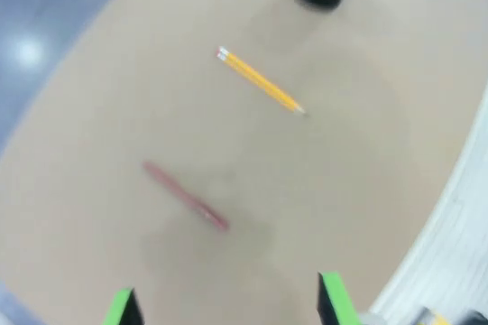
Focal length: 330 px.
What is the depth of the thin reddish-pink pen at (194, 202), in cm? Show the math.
Real span: about 14.5 cm
Opposite edges: (143, 163), (228, 229)
Span in the image = sqrt((228 - 143)^2 + (229 - 163)^2) = 108 px
Depth = focal length * real span / span in the image = 330 * 14.5 / 108 = 44.3 cm
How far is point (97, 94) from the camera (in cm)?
43.6
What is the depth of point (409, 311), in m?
0.572
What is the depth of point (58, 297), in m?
0.441
